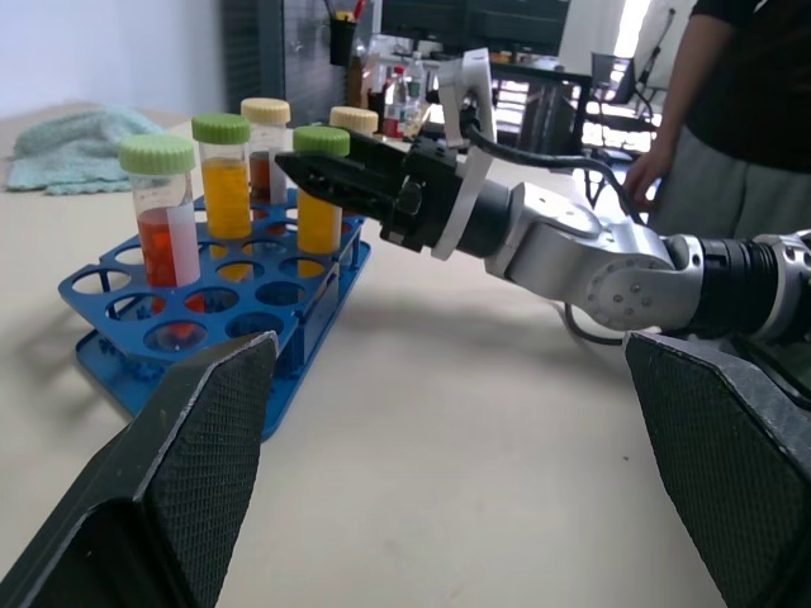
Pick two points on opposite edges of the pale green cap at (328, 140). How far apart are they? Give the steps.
True size ≈ 3.2 cm
Edges: (293, 137), (348, 142)
Size in the image = √((348 - 293)² + (142 - 137)²) = 55 px
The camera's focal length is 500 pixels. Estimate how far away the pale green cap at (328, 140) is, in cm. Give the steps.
Depth = focal length × true size / size in the image = 500 × 3.2 / 55 = 29.1 cm
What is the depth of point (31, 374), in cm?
26.1
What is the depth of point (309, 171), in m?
0.282
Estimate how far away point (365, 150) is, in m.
0.322
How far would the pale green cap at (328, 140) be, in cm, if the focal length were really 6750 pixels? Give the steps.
Depth = focal length × true size / size in the image = 6750 × 3.2 / 55 = 392.7 cm
